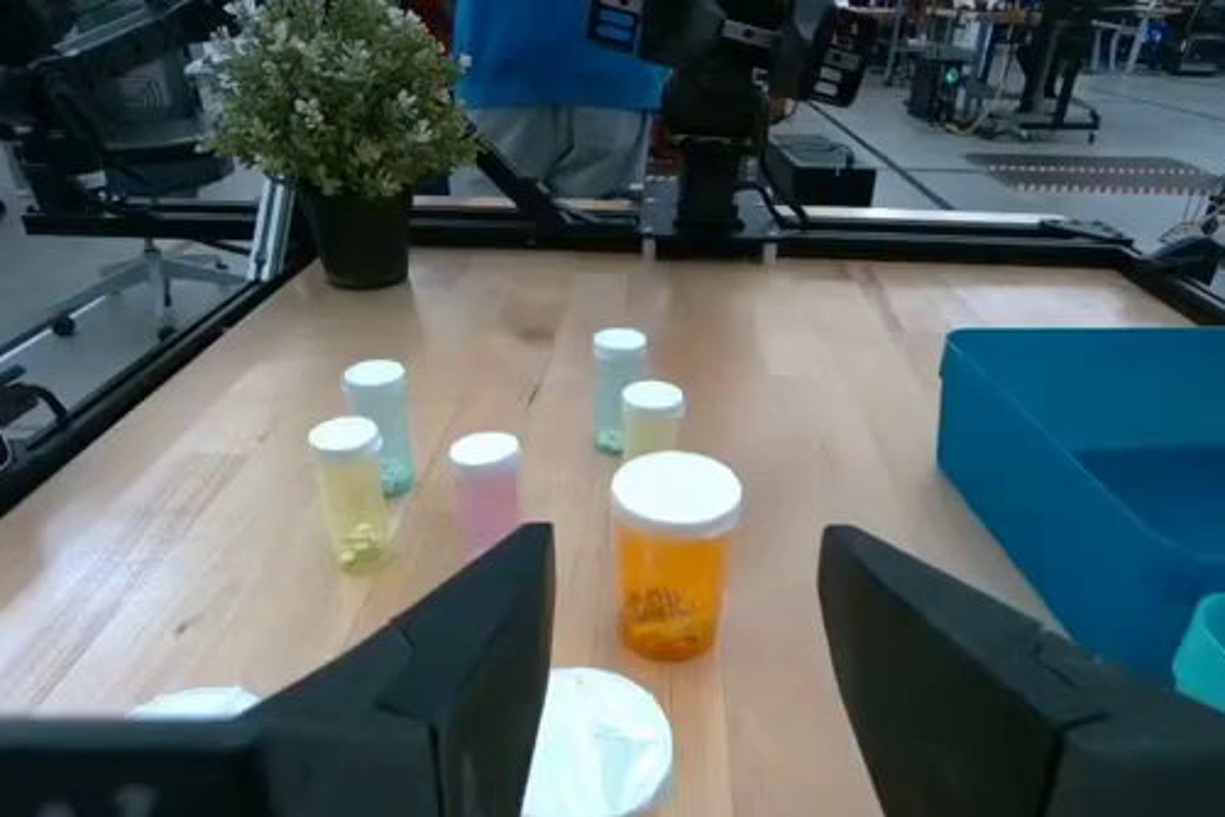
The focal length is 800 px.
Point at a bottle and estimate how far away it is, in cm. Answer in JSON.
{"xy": [345, 439], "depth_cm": 30.9}
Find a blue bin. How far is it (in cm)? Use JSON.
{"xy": [1169, 456], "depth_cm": 42.7}
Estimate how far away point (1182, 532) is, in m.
0.370
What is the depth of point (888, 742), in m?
0.087
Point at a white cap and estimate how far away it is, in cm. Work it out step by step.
Location: (676, 492)
Endpoints: (612, 482), (740, 503)
Span in the image = √((740 - 612)² + (503 - 482)²) = 130 px
Physical span ≈ 4.5 cm
Depth = focal length · physical span / span in the image = 800 · 4.5 / 130 = 27.7 cm
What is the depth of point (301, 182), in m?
0.559
